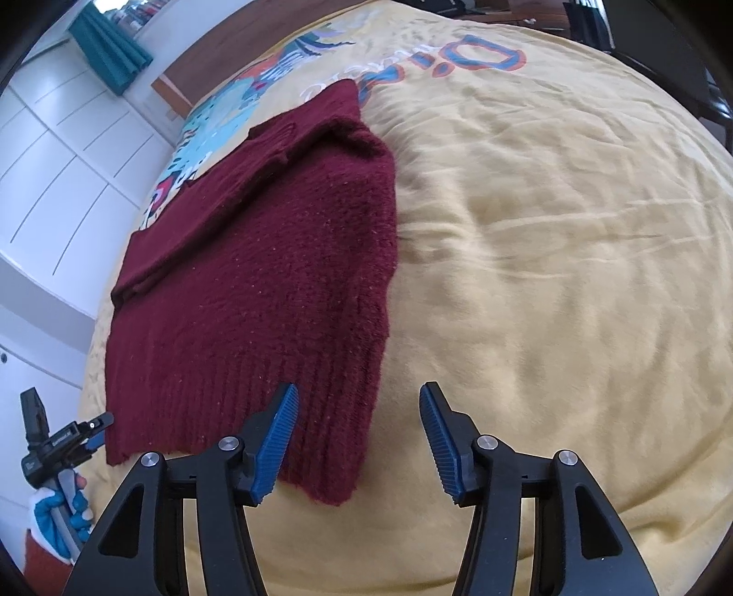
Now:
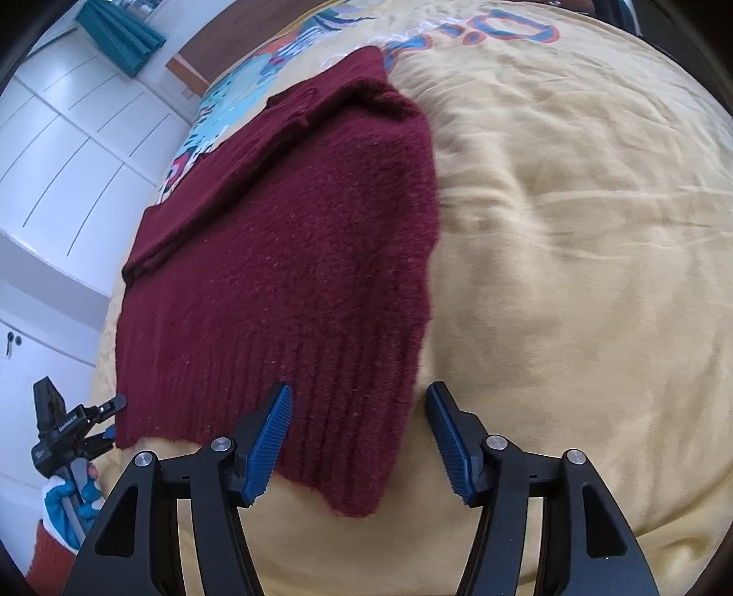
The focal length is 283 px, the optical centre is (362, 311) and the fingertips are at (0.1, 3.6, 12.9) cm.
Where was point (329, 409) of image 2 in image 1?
[308, 414]
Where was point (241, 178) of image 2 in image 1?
[226, 211]
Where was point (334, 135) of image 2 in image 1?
[310, 172]
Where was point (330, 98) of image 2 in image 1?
[308, 135]
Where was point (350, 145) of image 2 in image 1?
[324, 183]
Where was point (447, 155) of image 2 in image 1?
[409, 192]
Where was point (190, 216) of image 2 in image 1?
[179, 244]
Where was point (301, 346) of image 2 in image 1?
[284, 363]
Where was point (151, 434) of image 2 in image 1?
[145, 448]
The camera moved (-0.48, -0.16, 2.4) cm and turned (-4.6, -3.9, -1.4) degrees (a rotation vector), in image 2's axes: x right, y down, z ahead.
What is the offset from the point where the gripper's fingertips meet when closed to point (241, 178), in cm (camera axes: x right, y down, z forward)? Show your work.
Match in image 1: (226, 211)
Lens distortion: too large to triangulate
Estimated depth ≈ 22.0 cm
Right of the camera ≈ -11.0 cm
Down from the camera ≈ -12.2 cm
Offset = (right, down, depth) - fingertips = (-11.0, -12.2, 22.0) - (0.1, 3.6, 12.9) = (-11.1, -15.8, 9.1) cm
Between the fingers? no
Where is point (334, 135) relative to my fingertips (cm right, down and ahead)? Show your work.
Match in image 1: (310, 172)
Lens distortion: too large to triangulate
Estimated depth ≈ 19.3 cm
Right of the camera ≈ -2.2 cm
Down from the camera ≈ -14.1 cm
Offset = (right, down, depth) - fingertips = (-2.2, -14.1, 19.3) - (0.1, 3.6, 12.9) = (-2.3, -17.7, 6.4) cm
Between the fingers? no
